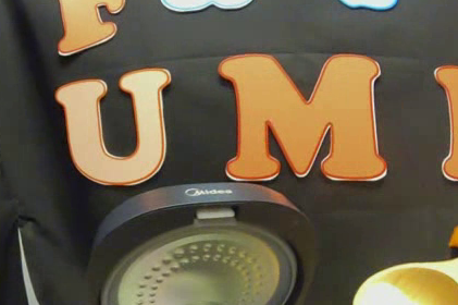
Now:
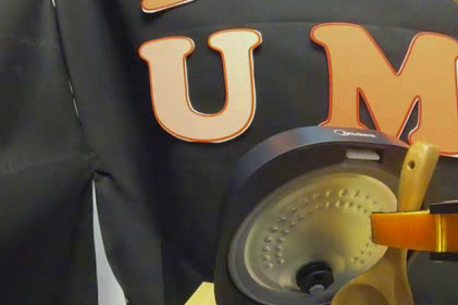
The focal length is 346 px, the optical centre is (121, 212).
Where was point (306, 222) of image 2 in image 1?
[173, 276]
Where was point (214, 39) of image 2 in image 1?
[125, 81]
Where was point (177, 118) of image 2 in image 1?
[93, 162]
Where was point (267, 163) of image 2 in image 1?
[114, 230]
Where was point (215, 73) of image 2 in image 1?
[127, 115]
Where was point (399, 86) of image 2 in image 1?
[310, 115]
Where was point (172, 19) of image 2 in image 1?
[87, 60]
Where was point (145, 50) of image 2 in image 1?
[61, 94]
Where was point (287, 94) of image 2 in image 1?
[197, 132]
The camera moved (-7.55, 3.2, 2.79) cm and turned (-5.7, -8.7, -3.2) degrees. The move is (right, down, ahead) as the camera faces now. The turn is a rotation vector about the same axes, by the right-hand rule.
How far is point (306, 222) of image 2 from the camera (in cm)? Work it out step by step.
In image 1: (173, 276)
Lens distortion: too large to triangulate
Depth ≈ 29.2 cm
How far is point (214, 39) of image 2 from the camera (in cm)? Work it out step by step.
In image 1: (125, 81)
Lens distortion: too large to triangulate
Depth ≈ 71.9 cm
